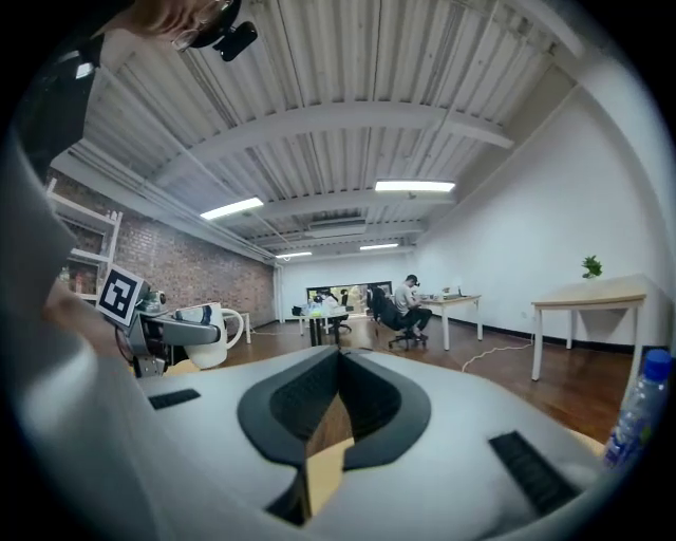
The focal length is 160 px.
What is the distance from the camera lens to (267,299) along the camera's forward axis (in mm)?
5555

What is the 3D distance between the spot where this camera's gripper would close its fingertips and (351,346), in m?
3.171

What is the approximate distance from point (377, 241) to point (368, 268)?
979 millimetres

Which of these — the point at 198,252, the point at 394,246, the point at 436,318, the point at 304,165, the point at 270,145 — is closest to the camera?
the point at 270,145

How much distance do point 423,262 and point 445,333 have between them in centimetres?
308.3

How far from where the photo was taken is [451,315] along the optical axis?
3.440 metres

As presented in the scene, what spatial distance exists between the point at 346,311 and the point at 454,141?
9.774ft

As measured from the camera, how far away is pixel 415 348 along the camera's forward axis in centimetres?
231.8

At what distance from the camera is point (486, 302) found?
2.304 m

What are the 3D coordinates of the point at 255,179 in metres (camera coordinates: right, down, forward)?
(-1.391, -1.469, 2.224)

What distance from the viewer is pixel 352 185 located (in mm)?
2692

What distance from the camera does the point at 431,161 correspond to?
6.739 feet

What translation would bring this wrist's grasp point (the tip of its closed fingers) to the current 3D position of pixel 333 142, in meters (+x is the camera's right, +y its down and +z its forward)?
(-0.089, -1.704, 1.650)

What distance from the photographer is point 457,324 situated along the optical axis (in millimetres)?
3034

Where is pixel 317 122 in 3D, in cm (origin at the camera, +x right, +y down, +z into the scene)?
(-22.6, -143.0, 122.2)

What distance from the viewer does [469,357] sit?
157.7 centimetres

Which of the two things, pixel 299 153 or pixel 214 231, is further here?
pixel 214 231

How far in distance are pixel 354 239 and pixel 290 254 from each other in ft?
6.755

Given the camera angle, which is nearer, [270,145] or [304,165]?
[270,145]

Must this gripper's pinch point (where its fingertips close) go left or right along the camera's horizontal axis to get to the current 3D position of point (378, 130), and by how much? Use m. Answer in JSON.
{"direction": "right", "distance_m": 0.477}

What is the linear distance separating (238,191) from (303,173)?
50.34 inches

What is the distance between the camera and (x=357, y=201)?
2.811m

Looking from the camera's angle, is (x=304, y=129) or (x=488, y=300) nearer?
(x=304, y=129)

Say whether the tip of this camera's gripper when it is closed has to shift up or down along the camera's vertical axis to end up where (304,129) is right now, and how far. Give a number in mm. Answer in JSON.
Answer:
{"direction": "up", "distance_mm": 1460}

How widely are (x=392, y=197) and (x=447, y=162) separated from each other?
113.3 cm

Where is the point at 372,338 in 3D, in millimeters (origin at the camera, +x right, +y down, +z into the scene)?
(677, 1484, 3233)

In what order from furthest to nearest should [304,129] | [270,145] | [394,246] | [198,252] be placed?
1. [394,246]
2. [198,252]
3. [270,145]
4. [304,129]
